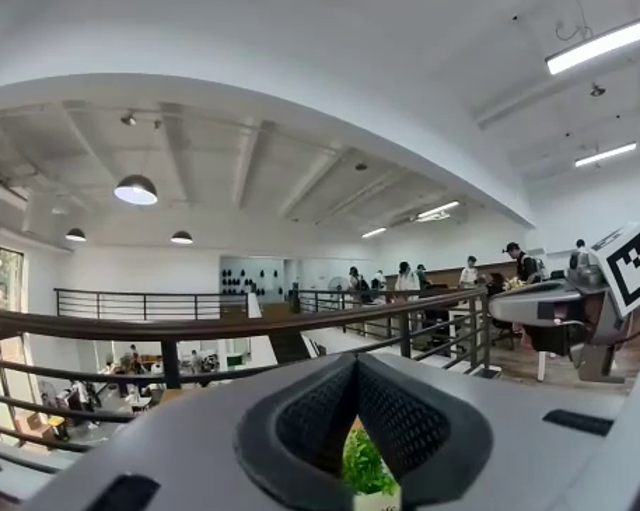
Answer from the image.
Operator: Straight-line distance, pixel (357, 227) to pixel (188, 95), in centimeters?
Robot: approx. 587.1 centimeters
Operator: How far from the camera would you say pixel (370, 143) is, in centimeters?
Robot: approx. 138.8 centimeters
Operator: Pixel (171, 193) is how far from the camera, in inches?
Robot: approx. 188.0 inches
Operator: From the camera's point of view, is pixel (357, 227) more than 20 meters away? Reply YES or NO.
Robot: NO
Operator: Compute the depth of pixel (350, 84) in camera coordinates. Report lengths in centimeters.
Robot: approx. 129.8 centimeters
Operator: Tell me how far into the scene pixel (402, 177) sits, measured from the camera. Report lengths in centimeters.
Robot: approx. 408.8 centimeters
